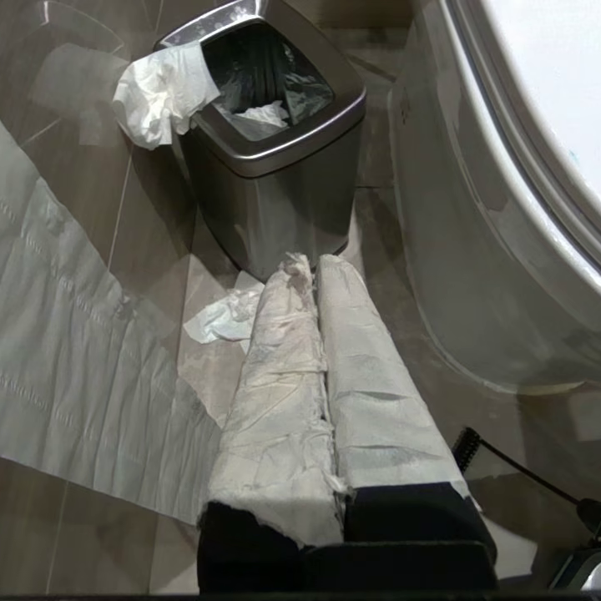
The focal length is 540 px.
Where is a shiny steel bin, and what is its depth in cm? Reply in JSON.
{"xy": [268, 166], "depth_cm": 55.4}
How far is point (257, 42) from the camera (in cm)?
65.5
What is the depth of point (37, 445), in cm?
22.3
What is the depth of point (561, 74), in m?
0.347
